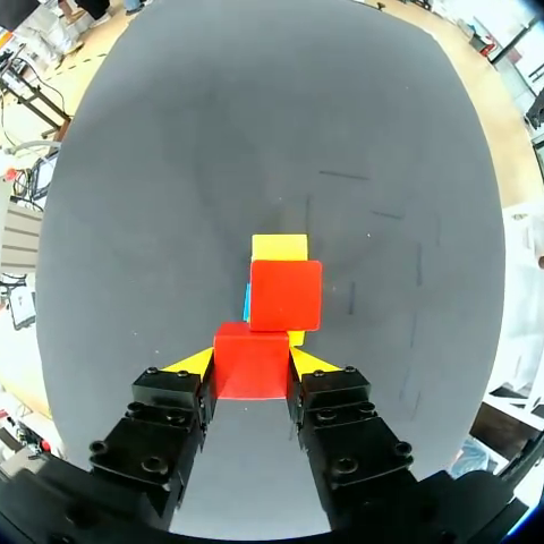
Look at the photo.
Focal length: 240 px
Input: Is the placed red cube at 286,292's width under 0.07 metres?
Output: yes
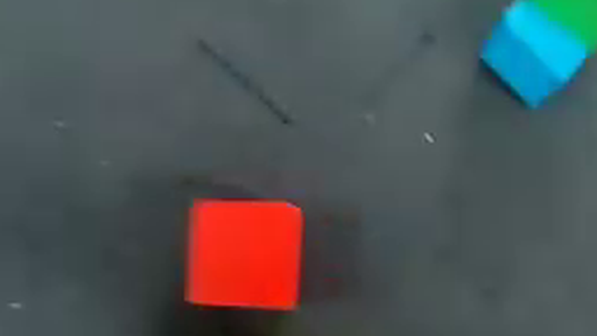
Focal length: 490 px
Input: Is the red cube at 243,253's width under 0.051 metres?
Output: yes
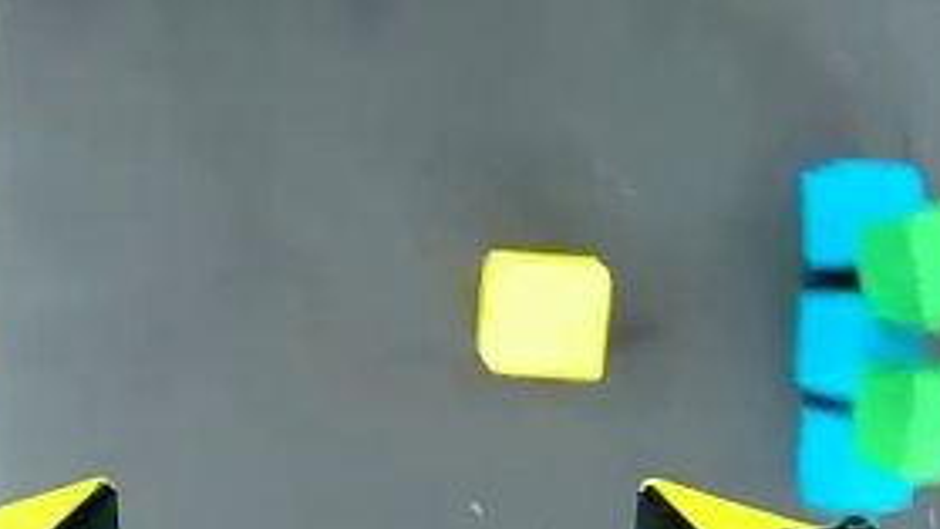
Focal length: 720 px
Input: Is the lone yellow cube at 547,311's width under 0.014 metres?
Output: no
